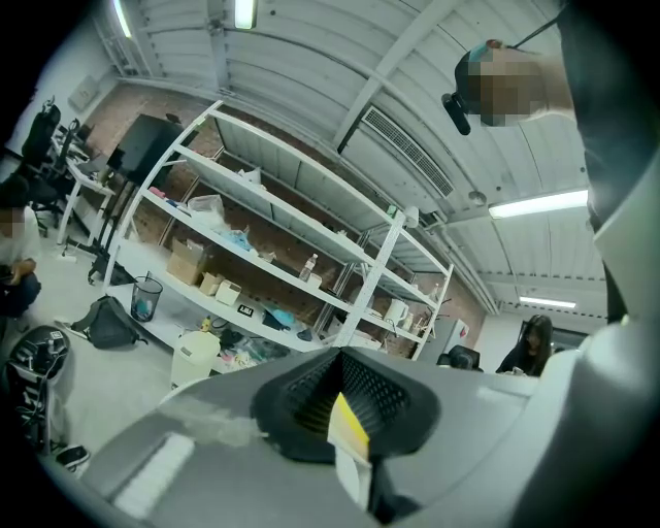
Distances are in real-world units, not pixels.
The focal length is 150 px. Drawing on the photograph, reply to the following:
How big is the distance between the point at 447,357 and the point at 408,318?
0.580 meters

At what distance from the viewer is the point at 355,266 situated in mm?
1771

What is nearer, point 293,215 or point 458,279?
point 293,215

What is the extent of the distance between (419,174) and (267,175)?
1.634m

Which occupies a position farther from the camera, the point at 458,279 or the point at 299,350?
the point at 458,279

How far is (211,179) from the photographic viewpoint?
112.1cm

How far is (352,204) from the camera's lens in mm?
1369

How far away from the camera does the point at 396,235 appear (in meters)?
1.291

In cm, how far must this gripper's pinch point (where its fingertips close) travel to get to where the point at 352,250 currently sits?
106.4

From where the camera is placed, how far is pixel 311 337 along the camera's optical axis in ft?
3.963

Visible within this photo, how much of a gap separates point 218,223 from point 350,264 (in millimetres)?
1325

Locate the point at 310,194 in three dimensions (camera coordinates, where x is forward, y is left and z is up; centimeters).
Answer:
(153.6, 23.6, 75.8)

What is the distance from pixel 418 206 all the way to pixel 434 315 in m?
1.327

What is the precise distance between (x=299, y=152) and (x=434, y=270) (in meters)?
1.828

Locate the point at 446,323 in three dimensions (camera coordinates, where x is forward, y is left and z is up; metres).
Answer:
(1.936, -1.657, -0.836)

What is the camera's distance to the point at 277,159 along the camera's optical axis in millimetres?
1169

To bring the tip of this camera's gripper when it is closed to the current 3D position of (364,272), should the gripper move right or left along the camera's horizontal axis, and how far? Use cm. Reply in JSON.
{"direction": "right", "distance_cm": 26.5}

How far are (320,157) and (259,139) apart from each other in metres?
0.892

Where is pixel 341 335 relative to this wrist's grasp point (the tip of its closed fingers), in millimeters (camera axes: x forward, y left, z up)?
(1033, -57, -479)

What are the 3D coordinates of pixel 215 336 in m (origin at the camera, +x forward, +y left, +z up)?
(0.845, 0.792, -0.469)

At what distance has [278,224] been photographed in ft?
4.901

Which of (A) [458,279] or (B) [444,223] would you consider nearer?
(B) [444,223]

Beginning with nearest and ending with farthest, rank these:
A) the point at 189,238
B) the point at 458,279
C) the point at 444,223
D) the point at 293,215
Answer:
the point at 293,215 < the point at 189,238 < the point at 444,223 < the point at 458,279

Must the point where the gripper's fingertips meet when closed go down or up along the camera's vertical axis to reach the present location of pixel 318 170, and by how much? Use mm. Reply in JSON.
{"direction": "up", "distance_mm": 775}

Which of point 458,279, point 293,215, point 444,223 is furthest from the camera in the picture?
point 458,279

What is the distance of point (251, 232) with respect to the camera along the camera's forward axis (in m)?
1.462

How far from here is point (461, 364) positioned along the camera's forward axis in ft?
2.734
